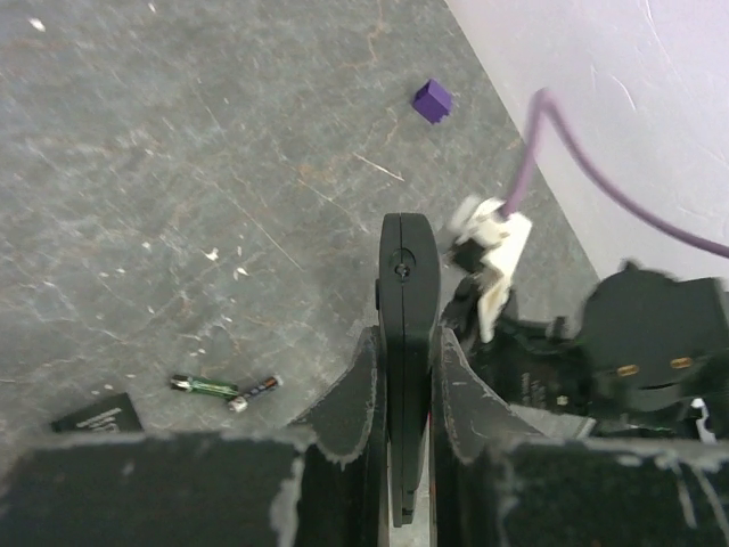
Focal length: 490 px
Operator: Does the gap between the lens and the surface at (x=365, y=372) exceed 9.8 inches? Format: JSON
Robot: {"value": false}
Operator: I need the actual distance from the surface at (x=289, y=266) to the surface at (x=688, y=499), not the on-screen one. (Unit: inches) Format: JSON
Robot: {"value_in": 16.0}
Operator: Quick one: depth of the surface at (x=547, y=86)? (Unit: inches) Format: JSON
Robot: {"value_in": 30.9}
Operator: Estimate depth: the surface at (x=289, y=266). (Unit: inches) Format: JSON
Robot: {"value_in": 16.8}
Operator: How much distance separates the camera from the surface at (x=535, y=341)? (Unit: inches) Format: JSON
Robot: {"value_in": 11.4}
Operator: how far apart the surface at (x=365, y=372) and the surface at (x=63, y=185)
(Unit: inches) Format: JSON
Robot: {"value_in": 12.7}
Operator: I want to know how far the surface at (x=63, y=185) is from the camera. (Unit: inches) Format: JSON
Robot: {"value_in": 13.6}
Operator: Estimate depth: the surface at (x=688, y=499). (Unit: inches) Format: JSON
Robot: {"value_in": 1.2}
